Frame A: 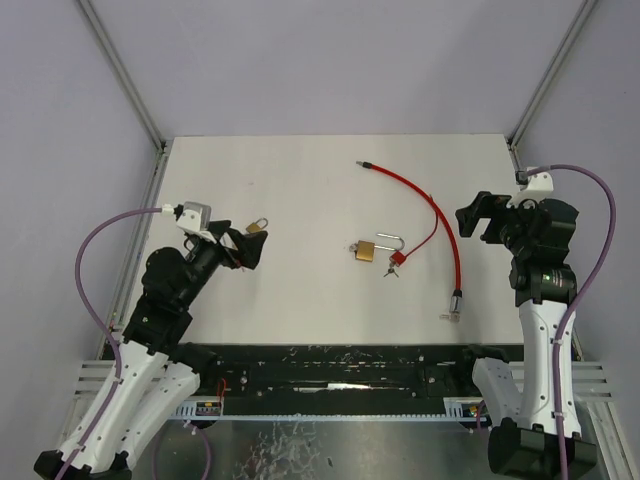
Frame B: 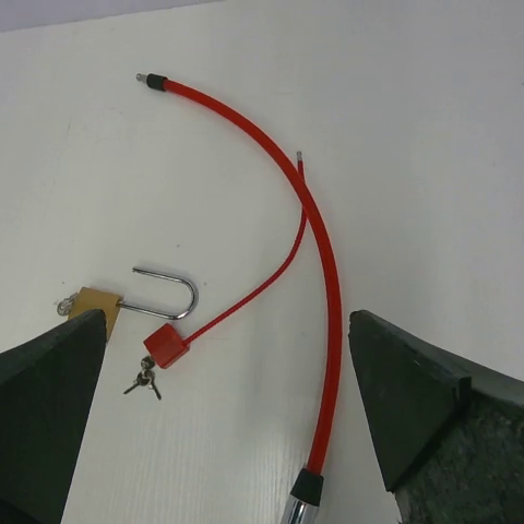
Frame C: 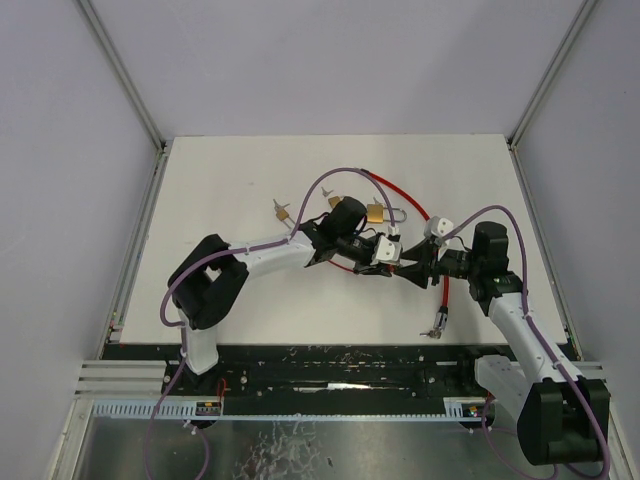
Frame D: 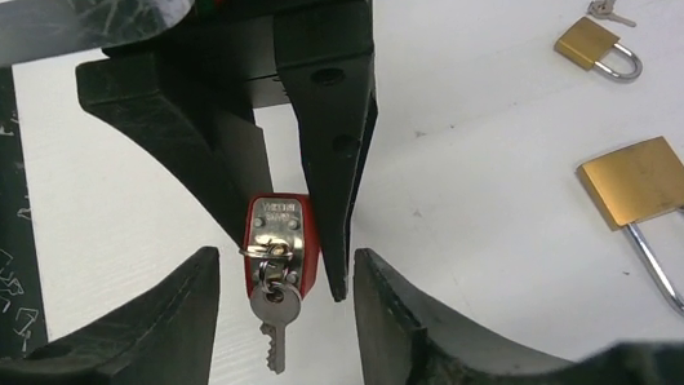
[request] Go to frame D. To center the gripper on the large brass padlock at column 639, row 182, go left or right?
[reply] Right, no doubt.
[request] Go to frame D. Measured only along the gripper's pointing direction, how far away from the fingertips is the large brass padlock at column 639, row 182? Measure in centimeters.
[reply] Approximately 12.4 cm.
